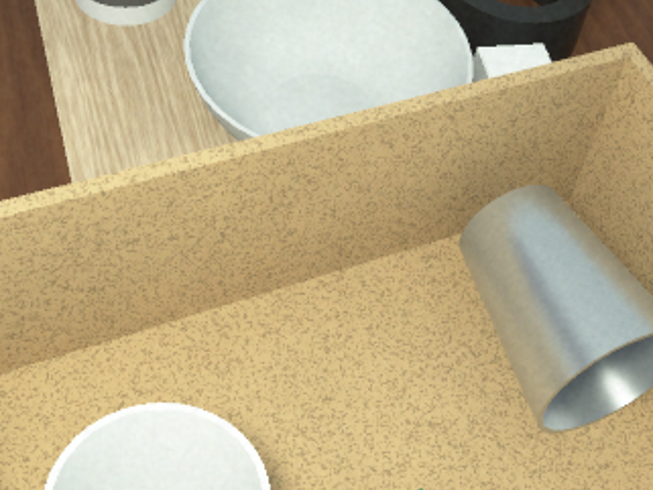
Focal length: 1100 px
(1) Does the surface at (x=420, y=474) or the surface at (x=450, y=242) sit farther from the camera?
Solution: surface at (x=450, y=242)
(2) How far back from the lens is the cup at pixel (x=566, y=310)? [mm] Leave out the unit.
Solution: 511
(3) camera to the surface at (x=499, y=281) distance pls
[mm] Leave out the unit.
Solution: 542
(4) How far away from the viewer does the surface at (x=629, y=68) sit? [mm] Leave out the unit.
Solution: 563
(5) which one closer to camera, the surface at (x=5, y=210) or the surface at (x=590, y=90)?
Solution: surface at (x=5, y=210)
